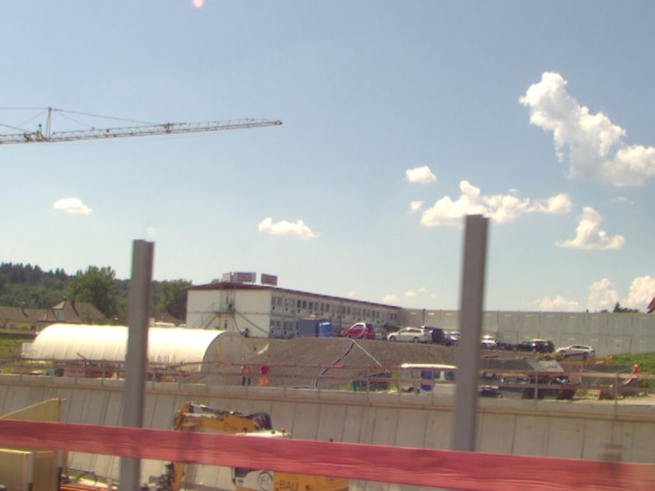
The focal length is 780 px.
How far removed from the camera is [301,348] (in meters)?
70.9

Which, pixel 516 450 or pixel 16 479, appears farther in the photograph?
pixel 516 450

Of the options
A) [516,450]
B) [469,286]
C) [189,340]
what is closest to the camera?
[469,286]

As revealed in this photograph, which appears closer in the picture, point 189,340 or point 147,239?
point 147,239

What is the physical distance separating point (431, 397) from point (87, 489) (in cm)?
1609

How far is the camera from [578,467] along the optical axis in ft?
91.3

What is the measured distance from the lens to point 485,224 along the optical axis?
869cm

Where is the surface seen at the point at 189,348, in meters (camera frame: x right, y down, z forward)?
(-13.85, 9.86, 77.73)

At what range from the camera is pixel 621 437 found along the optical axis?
1082 inches

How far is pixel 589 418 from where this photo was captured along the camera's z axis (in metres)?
28.3

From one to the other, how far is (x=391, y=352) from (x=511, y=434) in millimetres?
37464

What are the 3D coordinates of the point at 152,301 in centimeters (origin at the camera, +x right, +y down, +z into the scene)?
(-252, 78, 1124)

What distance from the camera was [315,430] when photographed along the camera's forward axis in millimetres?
33660

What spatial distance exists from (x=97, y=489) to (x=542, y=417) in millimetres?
17462

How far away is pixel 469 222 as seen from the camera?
28.8 feet

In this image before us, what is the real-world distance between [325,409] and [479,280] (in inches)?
1024

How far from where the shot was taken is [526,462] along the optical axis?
28.8 meters

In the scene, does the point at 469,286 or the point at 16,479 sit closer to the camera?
the point at 469,286

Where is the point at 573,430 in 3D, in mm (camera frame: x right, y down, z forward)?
(9096, 6560, 28358)

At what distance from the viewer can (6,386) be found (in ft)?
147

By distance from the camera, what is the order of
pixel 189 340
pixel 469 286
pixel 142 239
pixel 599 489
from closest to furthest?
pixel 469 286
pixel 142 239
pixel 599 489
pixel 189 340

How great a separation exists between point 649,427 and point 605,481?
2.40 m

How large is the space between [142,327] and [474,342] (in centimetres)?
498
